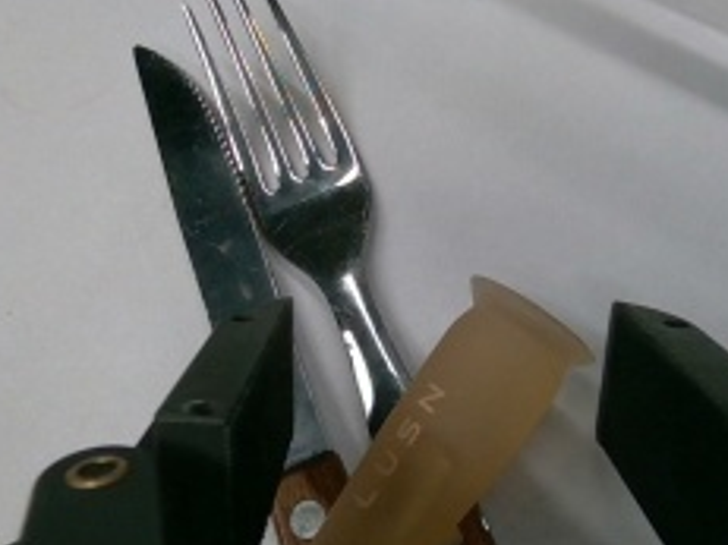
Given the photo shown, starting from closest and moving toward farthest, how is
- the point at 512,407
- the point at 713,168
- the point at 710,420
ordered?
the point at 710,420, the point at 512,407, the point at 713,168

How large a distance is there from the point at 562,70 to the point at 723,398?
0.290 feet

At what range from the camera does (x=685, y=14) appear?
139 millimetres

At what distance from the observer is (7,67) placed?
0.174 m

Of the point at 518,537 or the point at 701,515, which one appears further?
the point at 518,537

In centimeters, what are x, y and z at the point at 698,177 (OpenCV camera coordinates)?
(6.1, -1.7, 12.3)

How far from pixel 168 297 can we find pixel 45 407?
31 mm

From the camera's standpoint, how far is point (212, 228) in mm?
138

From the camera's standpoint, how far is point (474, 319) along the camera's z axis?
0.097 meters

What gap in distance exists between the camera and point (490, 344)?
9.4 centimetres

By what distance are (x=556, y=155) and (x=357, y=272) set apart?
0.145 ft

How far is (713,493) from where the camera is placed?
0.069m

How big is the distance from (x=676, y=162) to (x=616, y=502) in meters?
0.063

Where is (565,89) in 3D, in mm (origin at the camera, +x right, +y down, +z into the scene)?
(40, -36, 137)

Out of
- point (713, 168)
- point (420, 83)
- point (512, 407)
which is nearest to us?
point (512, 407)

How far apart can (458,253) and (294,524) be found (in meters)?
0.056

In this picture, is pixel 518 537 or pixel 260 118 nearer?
pixel 518 537

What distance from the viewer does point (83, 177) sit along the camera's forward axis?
0.154m

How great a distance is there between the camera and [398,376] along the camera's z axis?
0.388 ft

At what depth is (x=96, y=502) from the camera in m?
0.059

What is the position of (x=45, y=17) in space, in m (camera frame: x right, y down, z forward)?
(-0.081, -0.065, 0.178)
